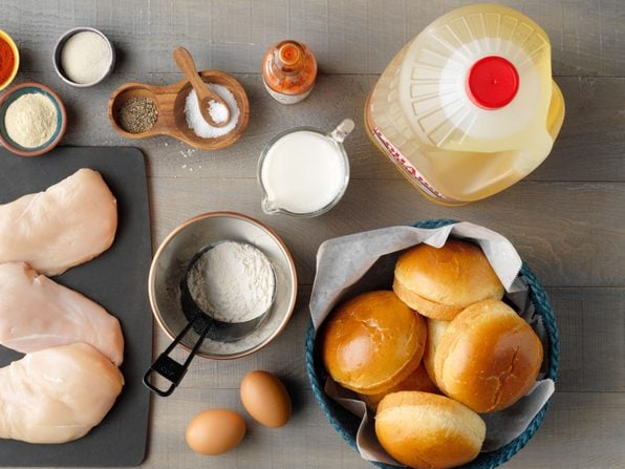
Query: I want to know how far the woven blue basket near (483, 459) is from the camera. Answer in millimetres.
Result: Estimated at 909mm.
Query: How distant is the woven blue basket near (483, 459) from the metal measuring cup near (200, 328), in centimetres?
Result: 29.4cm or so.
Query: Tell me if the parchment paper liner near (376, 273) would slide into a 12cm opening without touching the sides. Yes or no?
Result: No.
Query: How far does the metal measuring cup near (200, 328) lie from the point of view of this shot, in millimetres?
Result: Depth: 968mm.
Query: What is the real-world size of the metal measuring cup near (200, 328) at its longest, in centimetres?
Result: Maybe 17.3cm.
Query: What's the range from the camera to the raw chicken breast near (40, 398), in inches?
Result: Depth: 39.2in.
